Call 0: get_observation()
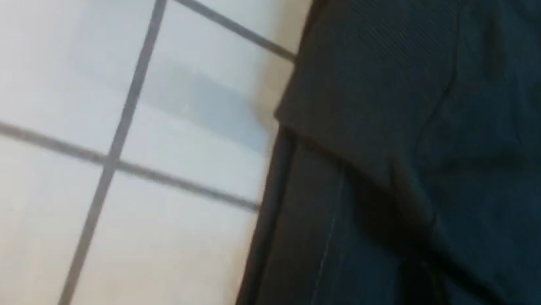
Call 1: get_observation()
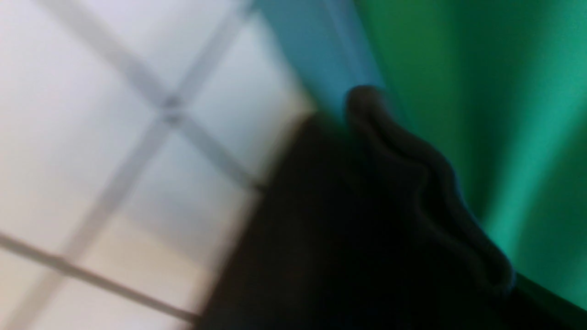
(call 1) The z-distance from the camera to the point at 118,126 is 3.5 inches.
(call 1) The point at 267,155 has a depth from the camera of 5.1 inches.
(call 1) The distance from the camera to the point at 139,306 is 4.0 inches.
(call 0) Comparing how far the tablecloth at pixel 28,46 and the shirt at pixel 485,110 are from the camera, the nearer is the tablecloth.
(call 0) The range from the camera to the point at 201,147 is 5.5 inches.
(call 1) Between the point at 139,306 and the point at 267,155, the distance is 2.2 inches.
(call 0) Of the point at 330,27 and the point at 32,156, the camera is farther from the point at 330,27.
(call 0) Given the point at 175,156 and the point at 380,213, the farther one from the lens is the point at 380,213.
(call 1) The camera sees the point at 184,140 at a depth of 4.1 inches.
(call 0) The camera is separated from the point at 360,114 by 6.2 inches.
